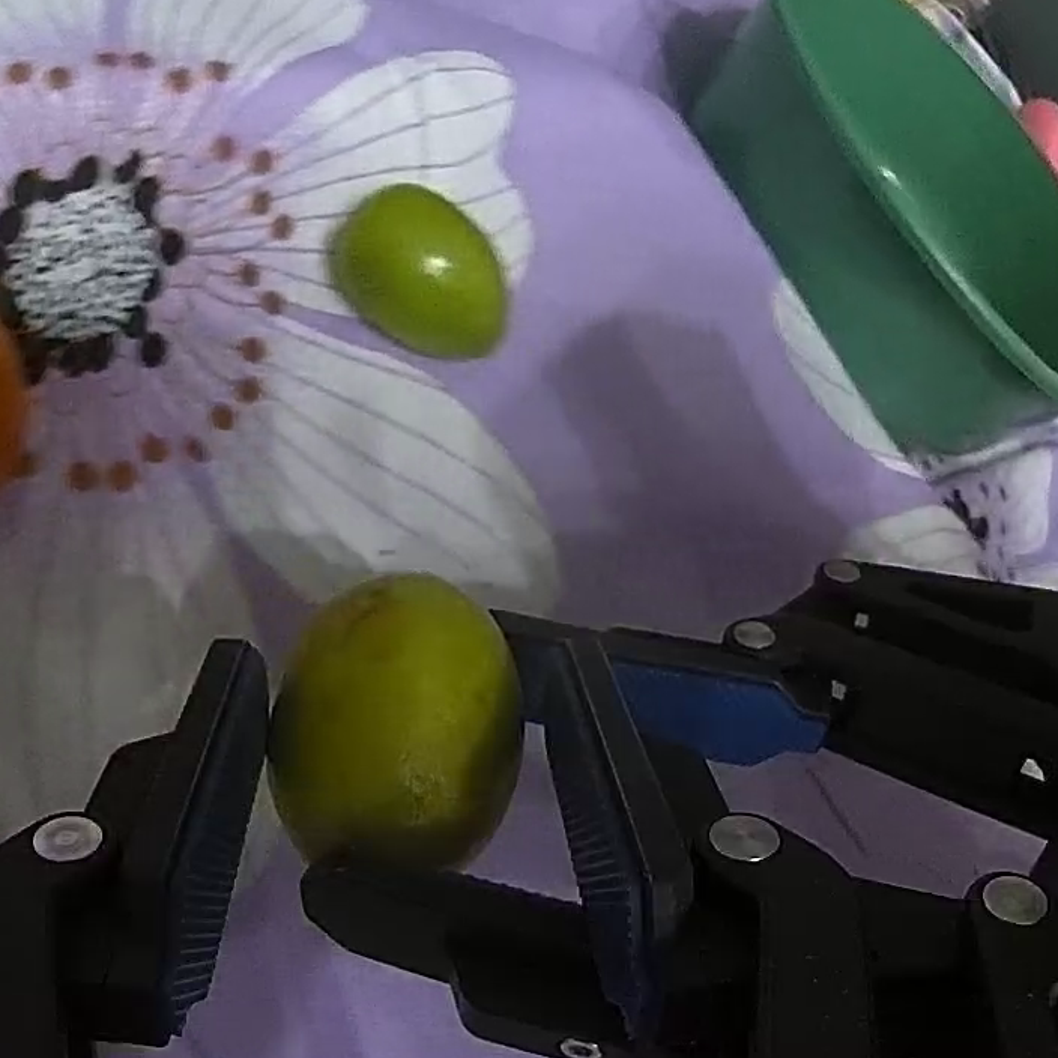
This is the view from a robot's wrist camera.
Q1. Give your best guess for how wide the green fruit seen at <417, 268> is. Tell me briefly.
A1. I'd say 4.5 cm.

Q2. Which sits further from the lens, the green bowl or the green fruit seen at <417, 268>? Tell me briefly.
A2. The green bowl is the more distant one.

